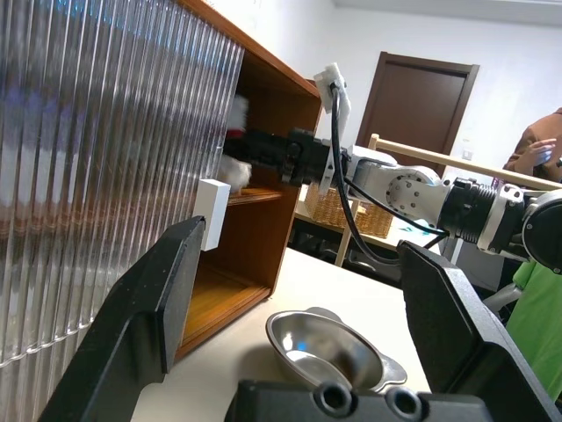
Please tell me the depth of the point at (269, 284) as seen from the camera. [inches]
Depth: 20.4 inches.
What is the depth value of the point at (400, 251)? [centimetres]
Roughly 11.1 centimetres.
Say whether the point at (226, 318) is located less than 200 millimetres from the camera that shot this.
no
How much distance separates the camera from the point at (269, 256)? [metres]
0.509 metres from the camera.
